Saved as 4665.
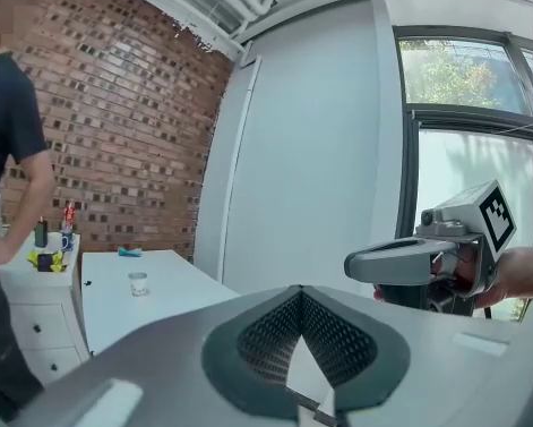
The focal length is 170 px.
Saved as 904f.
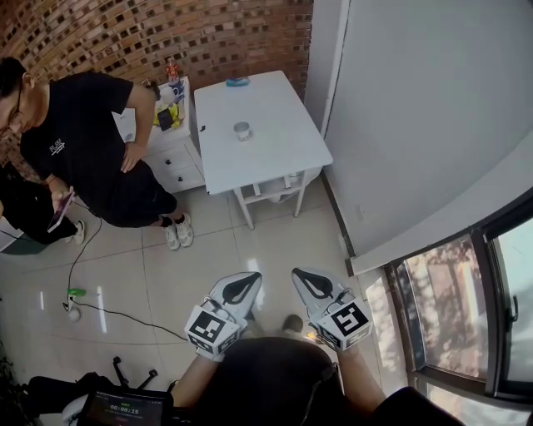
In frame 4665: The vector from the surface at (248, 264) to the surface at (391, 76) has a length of 49in.
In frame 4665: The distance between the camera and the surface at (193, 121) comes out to 49in.
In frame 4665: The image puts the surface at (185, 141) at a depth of 49in.
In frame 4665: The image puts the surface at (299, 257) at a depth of 32in.
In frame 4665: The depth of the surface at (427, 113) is 22in.
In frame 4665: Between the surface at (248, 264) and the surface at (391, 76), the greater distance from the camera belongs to the surface at (248, 264).
